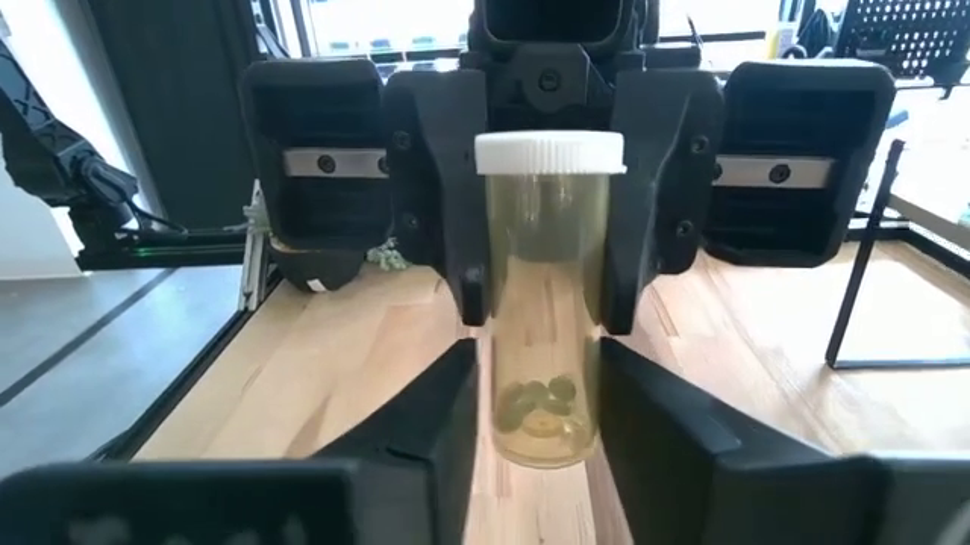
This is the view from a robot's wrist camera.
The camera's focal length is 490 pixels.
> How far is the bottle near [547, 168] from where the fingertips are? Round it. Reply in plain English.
The distance separating the bottle near [547, 168] from the fingertips is 4 cm.
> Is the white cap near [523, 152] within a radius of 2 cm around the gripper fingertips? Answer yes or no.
No
